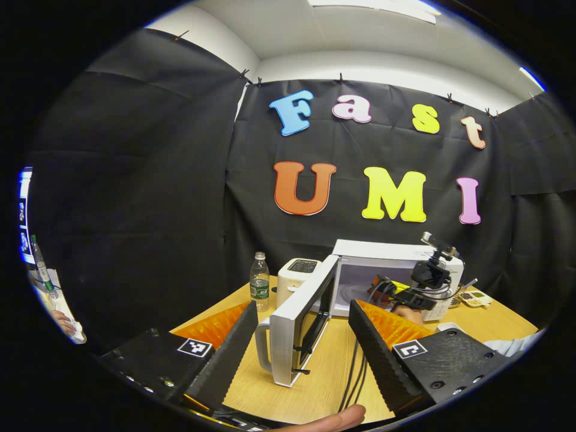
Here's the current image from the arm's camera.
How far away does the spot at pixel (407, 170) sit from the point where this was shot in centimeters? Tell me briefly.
It's about 83.4 centimetres away.

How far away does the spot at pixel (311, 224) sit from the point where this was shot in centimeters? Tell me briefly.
It's about 92.3 centimetres away.

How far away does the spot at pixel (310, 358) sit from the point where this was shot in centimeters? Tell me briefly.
It's about 31.6 centimetres away.

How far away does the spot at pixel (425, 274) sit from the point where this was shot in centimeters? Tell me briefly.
It's about 28.5 centimetres away.

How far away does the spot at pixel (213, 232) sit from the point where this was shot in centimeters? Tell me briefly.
It's about 90.4 centimetres away.

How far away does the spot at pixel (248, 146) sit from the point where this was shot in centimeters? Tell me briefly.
It's about 98.7 centimetres away.

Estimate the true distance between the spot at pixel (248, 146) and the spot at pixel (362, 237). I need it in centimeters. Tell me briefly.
That's roughly 81.4 centimetres.

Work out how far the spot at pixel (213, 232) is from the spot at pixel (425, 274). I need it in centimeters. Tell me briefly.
Just about 89.0 centimetres.

